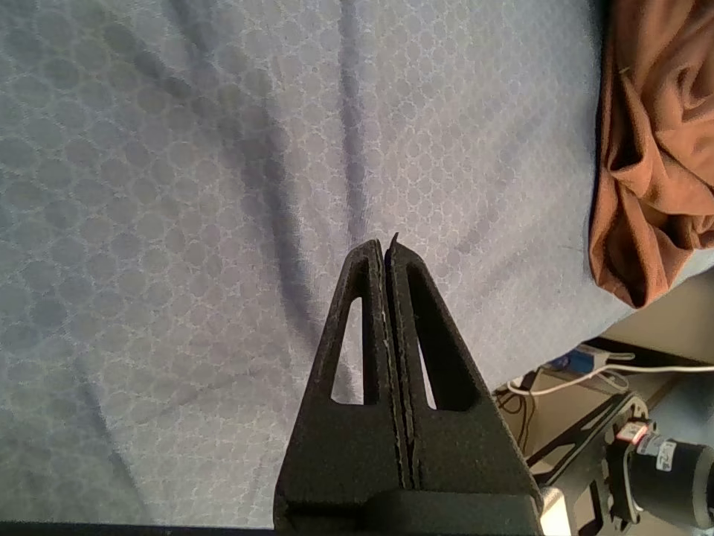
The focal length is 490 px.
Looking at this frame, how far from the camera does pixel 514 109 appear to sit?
22.2 cm

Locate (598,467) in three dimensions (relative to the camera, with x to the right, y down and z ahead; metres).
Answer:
(0.250, 0.206, 0.501)

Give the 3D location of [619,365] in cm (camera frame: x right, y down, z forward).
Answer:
(64.5, 23.8, 119.4)

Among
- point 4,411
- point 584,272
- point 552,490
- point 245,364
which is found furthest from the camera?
point 552,490

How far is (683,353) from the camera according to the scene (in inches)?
42.65

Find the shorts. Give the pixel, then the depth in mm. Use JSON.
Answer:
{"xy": [673, 150], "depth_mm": 287}

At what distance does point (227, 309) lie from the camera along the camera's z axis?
14.4 centimetres

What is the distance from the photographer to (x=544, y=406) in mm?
1284

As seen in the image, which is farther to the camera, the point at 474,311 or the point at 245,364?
the point at 474,311

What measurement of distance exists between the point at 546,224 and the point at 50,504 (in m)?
0.239

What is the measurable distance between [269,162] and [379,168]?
0.164 ft

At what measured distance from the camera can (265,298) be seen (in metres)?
0.152

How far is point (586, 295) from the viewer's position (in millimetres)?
308

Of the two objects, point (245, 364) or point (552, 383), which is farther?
point (552, 383)

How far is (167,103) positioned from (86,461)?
0.094m

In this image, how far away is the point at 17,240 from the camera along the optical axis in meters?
0.102

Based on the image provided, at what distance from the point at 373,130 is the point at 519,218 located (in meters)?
0.103

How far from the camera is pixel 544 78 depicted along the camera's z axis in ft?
0.757
